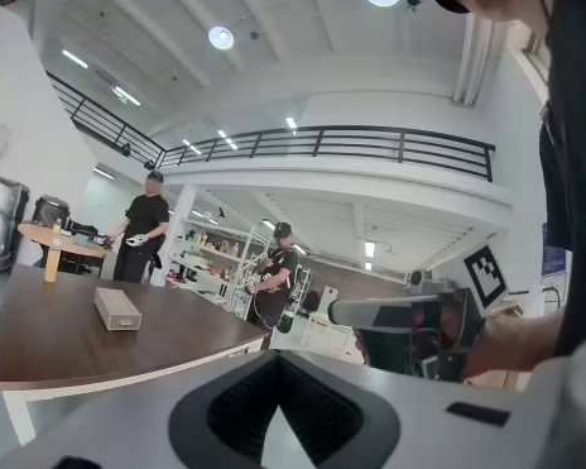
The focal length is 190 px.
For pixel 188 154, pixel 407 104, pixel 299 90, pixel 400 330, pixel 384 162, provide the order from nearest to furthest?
pixel 400 330 → pixel 384 162 → pixel 407 104 → pixel 299 90 → pixel 188 154

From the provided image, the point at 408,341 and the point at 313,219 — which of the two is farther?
the point at 313,219

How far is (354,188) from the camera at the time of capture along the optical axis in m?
2.39

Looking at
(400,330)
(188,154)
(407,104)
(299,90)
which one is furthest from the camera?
(188,154)

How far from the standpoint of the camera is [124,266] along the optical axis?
1.56m

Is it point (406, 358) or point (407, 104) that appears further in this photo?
point (407, 104)

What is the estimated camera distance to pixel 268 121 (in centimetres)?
543.5

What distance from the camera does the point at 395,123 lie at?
2.79 m

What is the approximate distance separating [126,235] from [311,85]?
4467mm

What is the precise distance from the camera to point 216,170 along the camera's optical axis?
3349 mm

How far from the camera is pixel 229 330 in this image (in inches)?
35.76

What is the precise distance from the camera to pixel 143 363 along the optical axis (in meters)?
0.38

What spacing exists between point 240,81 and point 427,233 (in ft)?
18.61

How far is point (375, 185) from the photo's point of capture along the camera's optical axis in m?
2.32

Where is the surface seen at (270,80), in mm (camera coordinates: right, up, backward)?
(-450, 3771, -4024)

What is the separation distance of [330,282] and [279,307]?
516.4 cm

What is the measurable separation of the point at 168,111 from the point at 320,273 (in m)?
8.27

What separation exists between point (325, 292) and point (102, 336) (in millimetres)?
6636

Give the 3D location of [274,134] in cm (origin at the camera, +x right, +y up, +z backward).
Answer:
(-32.9, 197.1, -356.9)

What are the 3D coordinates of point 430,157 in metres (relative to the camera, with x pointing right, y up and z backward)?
(1.983, 1.139, -2.430)

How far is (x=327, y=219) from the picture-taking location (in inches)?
169.10

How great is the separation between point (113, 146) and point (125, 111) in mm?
2720

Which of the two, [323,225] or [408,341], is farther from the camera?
[323,225]
